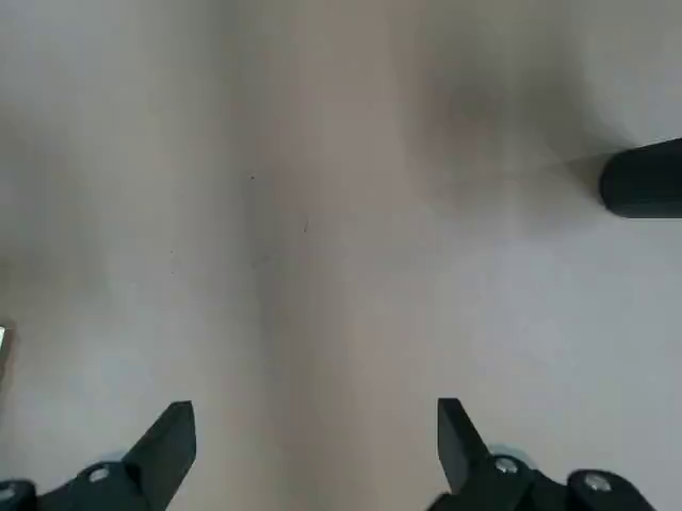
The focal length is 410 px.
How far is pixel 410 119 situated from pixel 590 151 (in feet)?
0.83

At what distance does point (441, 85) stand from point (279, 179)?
0.827 feet

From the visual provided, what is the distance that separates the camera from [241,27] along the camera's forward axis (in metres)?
0.54

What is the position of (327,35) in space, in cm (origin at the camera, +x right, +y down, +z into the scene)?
(-1.9, -29.4, 54.4)

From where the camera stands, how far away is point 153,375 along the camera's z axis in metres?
0.59

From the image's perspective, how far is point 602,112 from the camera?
21.91 inches

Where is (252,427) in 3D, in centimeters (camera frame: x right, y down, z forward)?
(-13.2, 25.0, 60.3)

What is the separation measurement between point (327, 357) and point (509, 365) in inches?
10.38

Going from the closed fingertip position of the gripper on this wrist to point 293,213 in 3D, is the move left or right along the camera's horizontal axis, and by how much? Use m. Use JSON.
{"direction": "left", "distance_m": 0.059}

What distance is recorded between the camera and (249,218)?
570 mm

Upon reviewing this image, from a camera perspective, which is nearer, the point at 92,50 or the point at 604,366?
the point at 92,50

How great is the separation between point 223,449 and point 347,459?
0.606 feet

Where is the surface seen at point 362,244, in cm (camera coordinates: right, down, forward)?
(2.8, -1.8, 57.4)

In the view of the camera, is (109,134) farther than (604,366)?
No

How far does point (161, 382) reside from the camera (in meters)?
0.59

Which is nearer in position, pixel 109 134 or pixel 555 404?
pixel 109 134

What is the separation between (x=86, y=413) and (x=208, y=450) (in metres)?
0.18

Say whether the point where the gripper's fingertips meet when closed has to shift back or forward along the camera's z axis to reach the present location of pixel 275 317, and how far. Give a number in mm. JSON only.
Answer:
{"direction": "forward", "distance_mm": 429}

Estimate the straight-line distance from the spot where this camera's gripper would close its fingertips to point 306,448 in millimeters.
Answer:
507

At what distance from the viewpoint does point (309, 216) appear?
1.869 feet

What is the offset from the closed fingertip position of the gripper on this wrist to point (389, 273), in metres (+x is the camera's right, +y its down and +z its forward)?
(0.074, -0.033, 0.423)

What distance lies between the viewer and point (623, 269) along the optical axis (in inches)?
22.84

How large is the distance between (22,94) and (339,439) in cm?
64.9

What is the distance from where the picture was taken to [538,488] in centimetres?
9.4

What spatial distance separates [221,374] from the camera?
0.59 metres
